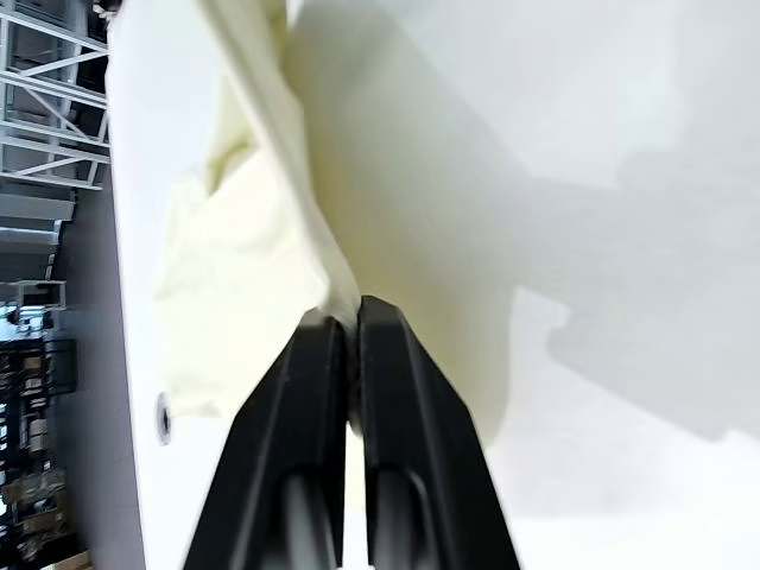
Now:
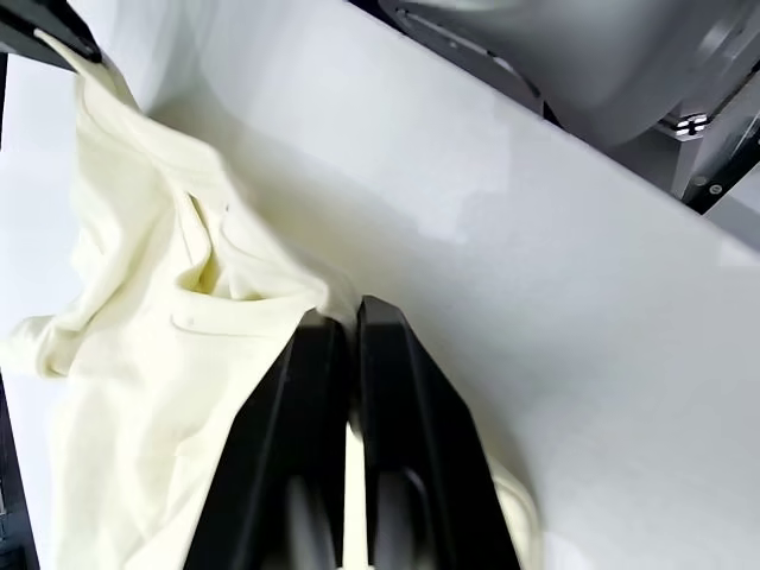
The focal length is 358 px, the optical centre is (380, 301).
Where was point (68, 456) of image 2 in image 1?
[215, 202]
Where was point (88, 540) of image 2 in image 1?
[219, 278]
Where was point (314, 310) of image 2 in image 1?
on the gripper
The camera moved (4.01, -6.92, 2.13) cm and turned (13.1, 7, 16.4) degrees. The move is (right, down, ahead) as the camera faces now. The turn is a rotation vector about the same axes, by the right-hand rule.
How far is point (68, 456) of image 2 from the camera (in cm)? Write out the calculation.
Match in image 1: (215, 202)
Lens distortion: small
With the camera's turn undone = (215, 202) rotated by (-13.1, -7, -16.4) degrees = (152, 340)
Disparity in y = 340 - 456 = -116 px
Pixels from centre = 340 - 301 = 39 px
Depth = (focal length · move down - pixels from centre · move ahead) / disparity = (358 · (-6.92) - 39 · 2.13) / (-116) = (-2477.36 - 83.07) / (-116) = -2560.43 / (-116) = 22.1 cm
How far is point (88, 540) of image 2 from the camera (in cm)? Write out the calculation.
Match in image 1: (219, 278)
Lens distortion: small
With the camera's turn undone = (219, 278) rotated by (-13.1, -7, -16.4) degrees = (170, 419)
Disparity in y = 419 - 540 = -121 px
Pixels from centre = 419 - 301 = 118 px
Depth = (focal length · move down - pixels from centre · move ahead) / disparity = (358 · (-6.92) - 118 · 2.13) / (-121) = (-2477.36 - 251.34) / (-121) = -2728.7 / (-121) = 22.6 cm
